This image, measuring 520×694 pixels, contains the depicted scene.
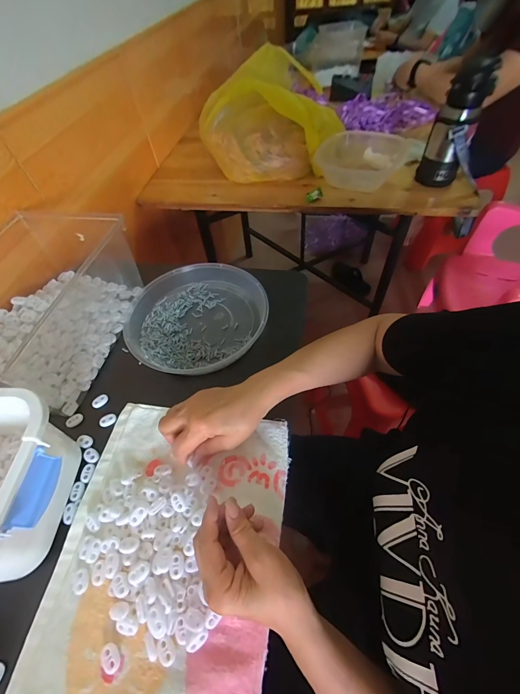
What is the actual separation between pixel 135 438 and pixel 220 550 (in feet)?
0.652

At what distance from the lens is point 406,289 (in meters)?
1.749

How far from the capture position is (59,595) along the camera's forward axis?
321 mm

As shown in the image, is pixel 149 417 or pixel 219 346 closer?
pixel 149 417

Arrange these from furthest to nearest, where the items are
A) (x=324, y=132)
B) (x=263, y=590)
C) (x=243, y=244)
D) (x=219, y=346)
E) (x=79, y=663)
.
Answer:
(x=243, y=244) > (x=324, y=132) > (x=219, y=346) > (x=79, y=663) > (x=263, y=590)

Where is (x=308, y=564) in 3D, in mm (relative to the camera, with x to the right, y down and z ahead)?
(126, 563, 779)

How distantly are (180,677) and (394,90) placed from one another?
1.702 meters

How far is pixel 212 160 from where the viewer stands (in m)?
0.882

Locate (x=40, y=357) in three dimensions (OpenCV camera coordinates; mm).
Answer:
(-340, 17, 465)

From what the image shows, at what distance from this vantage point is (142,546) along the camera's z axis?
0.331 metres

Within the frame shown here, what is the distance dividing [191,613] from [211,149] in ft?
3.342

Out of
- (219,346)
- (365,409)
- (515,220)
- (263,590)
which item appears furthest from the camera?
(515,220)

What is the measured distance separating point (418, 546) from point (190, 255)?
130.9 cm

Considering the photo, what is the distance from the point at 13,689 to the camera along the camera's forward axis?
0.906ft

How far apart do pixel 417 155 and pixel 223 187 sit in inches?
22.26

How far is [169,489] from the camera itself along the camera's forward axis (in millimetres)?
359

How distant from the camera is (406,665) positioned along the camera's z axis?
0.810 ft

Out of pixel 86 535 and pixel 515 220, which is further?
pixel 515 220

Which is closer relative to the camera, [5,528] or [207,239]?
[5,528]

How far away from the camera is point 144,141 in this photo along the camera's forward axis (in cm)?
87.8

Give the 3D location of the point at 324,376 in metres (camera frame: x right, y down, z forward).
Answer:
(0.085, 0.040, 0.399)

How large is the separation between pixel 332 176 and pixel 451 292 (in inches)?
31.03

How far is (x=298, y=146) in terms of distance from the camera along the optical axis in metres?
0.785
